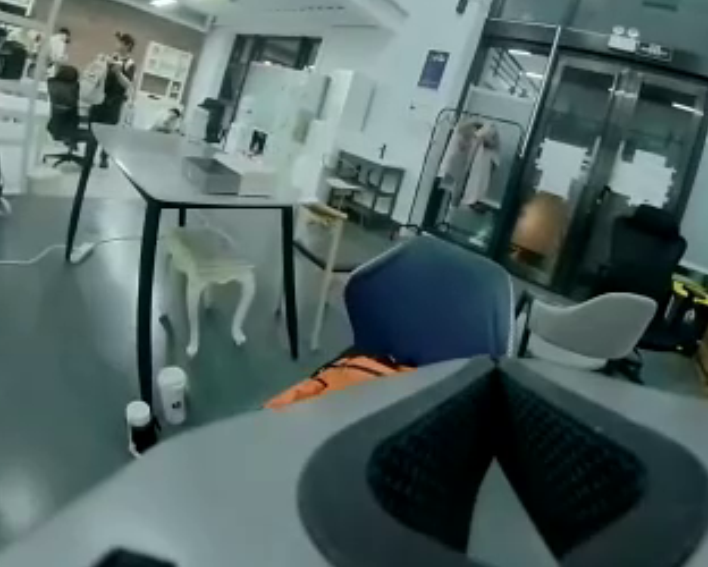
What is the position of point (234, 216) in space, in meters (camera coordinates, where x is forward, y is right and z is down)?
(3.220, -1.089, -0.562)

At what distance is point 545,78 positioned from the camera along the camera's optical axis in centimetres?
267.4

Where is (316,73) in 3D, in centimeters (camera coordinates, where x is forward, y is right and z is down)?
(389.8, -61.8, -251.6)

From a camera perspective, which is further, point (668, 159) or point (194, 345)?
point (668, 159)

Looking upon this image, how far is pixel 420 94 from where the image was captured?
3426mm

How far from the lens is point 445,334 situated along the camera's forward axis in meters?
0.827

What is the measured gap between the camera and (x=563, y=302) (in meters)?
2.884

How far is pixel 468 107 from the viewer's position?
11.154ft

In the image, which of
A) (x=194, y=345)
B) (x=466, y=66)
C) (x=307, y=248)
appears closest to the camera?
(x=194, y=345)

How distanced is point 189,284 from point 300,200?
1.744ft

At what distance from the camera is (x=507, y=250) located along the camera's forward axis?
336.0 centimetres

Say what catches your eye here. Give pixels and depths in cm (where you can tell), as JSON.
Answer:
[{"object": "chair", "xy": [434, 302], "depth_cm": 84.4}, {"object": "bag", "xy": [332, 382]}]

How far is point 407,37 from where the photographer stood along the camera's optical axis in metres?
3.433

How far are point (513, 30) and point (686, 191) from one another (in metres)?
2.564

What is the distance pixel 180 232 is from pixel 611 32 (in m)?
3.961

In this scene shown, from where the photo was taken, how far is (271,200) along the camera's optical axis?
1229mm

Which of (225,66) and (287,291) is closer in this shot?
(287,291)

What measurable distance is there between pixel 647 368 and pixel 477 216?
90.16 inches
